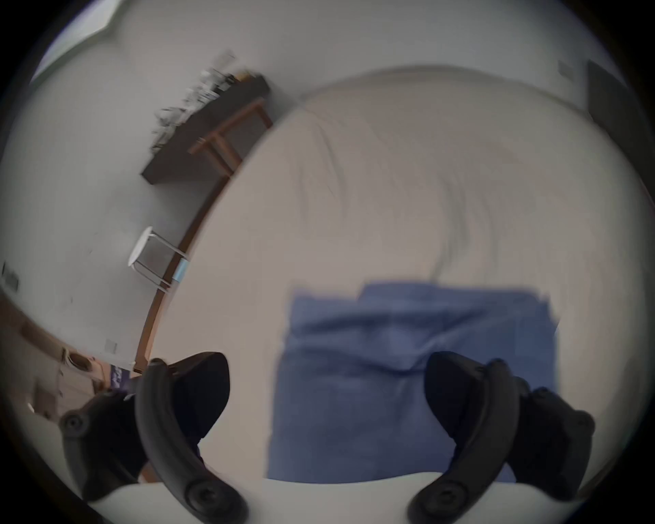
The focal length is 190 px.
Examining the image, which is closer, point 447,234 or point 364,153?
point 447,234

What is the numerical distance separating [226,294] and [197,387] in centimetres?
21.6

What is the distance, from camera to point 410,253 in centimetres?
18.3

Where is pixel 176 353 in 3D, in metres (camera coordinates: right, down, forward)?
(-0.254, 0.153, 0.238)

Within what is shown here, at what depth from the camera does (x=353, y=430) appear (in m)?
0.118

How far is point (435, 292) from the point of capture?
0.152 meters

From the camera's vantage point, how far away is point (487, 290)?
135 mm

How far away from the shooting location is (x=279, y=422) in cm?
14.0

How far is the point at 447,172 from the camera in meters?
0.211

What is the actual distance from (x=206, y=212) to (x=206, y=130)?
1076mm

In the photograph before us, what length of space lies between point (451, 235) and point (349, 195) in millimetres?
139

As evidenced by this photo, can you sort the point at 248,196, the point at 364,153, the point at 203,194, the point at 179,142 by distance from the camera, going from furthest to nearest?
the point at 203,194 → the point at 179,142 → the point at 248,196 → the point at 364,153

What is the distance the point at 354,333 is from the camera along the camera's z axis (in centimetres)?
15.8

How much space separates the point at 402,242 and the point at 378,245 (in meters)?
0.026

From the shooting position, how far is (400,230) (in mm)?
198

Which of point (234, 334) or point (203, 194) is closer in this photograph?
point (234, 334)

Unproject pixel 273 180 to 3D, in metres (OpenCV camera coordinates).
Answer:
(-0.107, -0.161, 0.348)

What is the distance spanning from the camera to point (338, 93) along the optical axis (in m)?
0.551

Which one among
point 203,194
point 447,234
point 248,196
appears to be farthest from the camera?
point 203,194

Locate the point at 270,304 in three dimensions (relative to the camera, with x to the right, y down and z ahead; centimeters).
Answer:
(-6.7, 4.9, 21.5)

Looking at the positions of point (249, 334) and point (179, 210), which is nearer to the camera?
point (249, 334)

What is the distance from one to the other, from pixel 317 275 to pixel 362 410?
0.141m

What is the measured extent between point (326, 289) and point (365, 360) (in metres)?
0.081
